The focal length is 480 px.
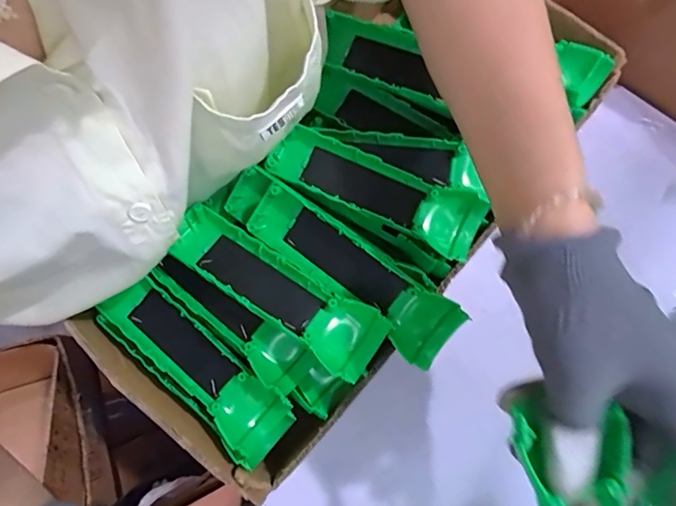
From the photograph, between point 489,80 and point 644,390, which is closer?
point 644,390

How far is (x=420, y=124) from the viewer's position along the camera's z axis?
1.307ft

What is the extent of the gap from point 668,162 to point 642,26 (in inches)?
4.59

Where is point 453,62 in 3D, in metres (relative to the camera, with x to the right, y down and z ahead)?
(0.065, -0.107, 0.274)

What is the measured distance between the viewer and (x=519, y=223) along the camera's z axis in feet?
0.728

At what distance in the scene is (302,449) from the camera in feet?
1.088

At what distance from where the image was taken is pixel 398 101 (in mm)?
393

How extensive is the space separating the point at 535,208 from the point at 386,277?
0.452 feet

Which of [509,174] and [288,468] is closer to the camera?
[509,174]

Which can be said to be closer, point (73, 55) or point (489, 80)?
point (73, 55)

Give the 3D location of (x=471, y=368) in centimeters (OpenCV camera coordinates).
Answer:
(11.2, 9.8, 39.5)

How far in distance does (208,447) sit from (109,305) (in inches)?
5.05

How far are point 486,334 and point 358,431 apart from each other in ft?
0.444

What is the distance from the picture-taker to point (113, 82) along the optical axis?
21.5 centimetres

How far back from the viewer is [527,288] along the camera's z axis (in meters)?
0.223

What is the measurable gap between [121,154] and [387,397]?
25.1 cm

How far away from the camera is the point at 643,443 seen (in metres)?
0.209

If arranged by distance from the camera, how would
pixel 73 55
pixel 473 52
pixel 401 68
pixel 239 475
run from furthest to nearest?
pixel 401 68, pixel 239 475, pixel 473 52, pixel 73 55

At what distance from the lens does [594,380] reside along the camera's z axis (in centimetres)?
19.2

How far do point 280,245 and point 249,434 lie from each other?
0.138m

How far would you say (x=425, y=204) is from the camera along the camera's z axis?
0.360 m

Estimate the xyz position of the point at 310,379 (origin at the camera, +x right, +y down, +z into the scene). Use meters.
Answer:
(-0.021, 0.096, 0.353)

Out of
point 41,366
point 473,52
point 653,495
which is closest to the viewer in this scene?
point 653,495
